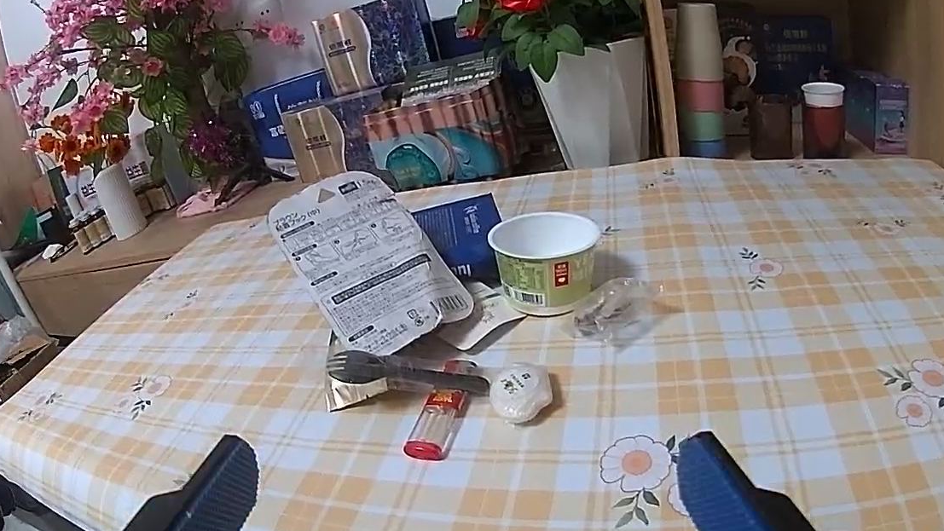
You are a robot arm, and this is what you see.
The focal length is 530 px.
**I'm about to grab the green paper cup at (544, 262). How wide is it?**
It's about 7.2 centimetres across.

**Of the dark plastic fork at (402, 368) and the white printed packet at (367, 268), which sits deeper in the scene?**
The white printed packet is the more distant one.

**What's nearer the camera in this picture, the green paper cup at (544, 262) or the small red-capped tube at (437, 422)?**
The small red-capped tube.

